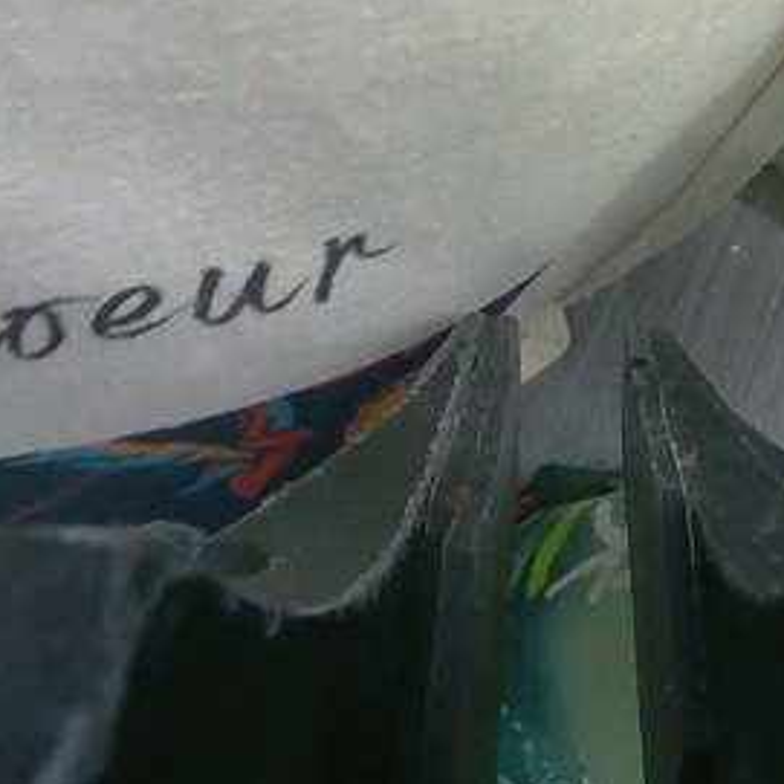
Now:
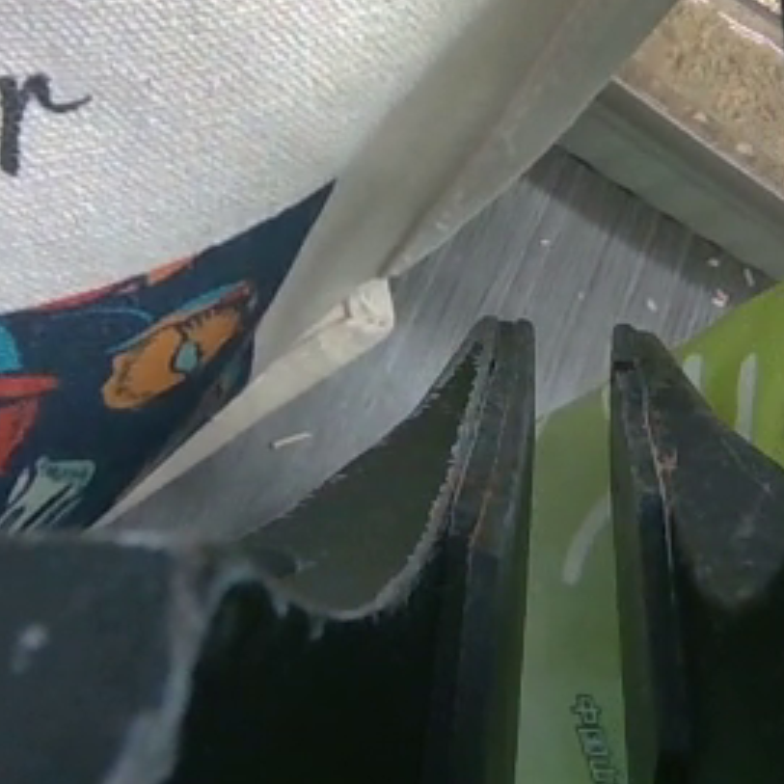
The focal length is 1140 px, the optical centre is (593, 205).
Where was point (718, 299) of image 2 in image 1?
out of view
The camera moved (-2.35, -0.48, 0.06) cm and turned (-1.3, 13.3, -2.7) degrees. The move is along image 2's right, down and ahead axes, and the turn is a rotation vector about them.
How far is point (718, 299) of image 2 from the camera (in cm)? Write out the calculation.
In image 1: out of view, so can't triangulate
Depth ≈ 38.1 cm
